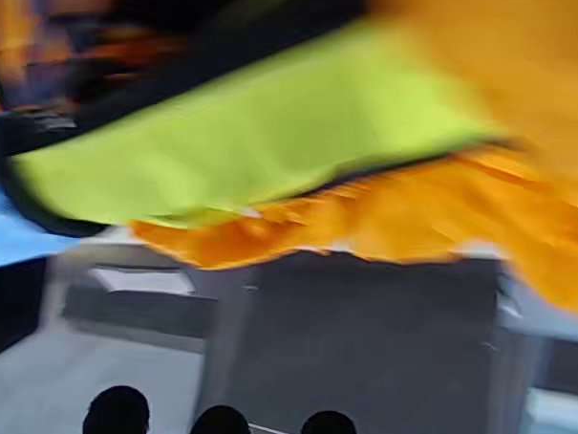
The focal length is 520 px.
Depth-wise, which is further back, point (64, 275) or point (271, 432)?
point (64, 275)
Please compute the straight-line distance between point (64, 275) and point (253, 335).
about 345 millimetres
Let me check the distance from point (160, 320) to point (78, 301).
about 157 millimetres
